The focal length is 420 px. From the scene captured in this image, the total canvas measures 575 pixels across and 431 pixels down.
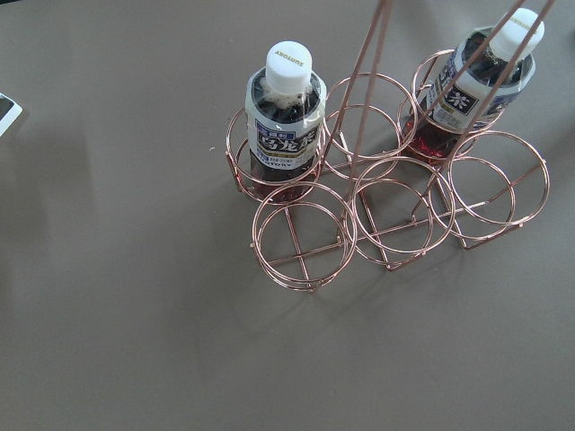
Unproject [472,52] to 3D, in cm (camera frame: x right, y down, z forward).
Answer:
(13.8, -12.4, 31.2)

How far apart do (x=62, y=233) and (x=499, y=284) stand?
1.573 ft

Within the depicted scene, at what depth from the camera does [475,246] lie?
1.461 ft

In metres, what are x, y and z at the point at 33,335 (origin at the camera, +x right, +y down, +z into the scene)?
(-0.263, 0.122, 0.431)

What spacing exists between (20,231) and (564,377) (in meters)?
0.597

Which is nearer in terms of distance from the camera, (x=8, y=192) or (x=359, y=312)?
(x=359, y=312)

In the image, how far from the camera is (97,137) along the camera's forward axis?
0.492m

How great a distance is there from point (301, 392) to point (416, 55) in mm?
421

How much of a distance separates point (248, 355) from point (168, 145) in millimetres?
255

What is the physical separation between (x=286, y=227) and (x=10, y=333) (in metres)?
0.308

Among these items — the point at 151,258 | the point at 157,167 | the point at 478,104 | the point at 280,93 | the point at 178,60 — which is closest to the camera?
the point at 280,93

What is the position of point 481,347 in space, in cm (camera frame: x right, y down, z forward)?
(19.9, 13.3, 42.9)

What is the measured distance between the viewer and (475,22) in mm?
538

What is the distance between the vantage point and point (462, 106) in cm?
34.0

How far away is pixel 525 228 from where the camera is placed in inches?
18.27

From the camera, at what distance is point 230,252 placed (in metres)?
0.456

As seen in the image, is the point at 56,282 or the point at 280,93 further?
the point at 56,282

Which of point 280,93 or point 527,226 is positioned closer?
point 280,93

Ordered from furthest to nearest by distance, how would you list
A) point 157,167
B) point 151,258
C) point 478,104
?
point 157,167, point 151,258, point 478,104

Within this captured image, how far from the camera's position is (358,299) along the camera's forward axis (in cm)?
44.2

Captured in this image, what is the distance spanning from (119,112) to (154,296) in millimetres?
227

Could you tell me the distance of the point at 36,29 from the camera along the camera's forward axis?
21.02 inches

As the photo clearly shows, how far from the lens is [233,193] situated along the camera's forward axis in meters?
0.474
